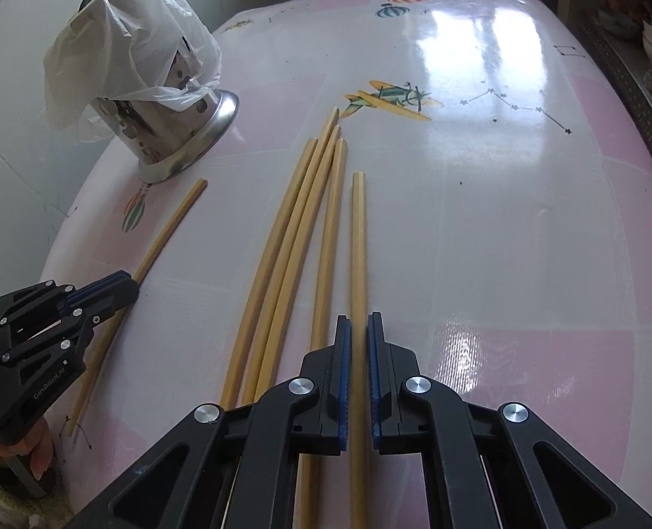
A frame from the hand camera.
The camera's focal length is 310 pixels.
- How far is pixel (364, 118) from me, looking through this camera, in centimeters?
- Approximately 18.6 centimeters.
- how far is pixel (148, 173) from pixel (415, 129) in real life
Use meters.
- Just about 0.226 meters.
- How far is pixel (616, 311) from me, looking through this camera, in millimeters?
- The depth is 89 millimeters.
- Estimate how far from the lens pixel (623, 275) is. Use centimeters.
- I'd say 9.2 centimeters.
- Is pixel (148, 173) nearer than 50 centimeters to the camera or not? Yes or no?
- yes
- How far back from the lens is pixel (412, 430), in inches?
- 2.5 inches, roughly.
